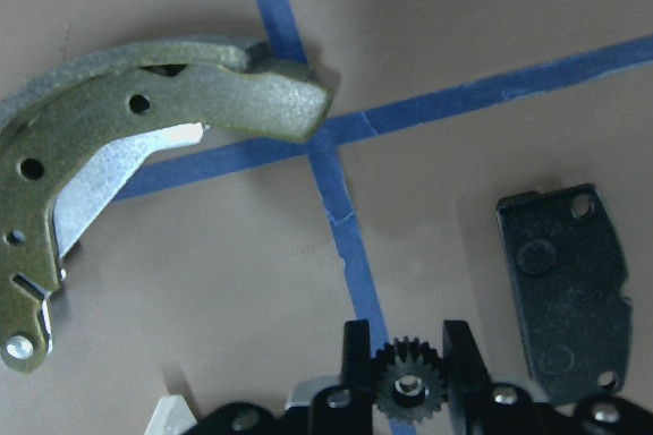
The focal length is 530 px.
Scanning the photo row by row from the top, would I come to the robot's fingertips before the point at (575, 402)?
Yes.
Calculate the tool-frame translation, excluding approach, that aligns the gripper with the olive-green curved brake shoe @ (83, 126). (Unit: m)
The gripper should go 0.098 metres left and 0.069 metres up.
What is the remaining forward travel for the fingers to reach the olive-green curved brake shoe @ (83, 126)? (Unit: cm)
Roughly 0.7 centimetres ahead of the tips.
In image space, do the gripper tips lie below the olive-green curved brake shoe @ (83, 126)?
Yes.
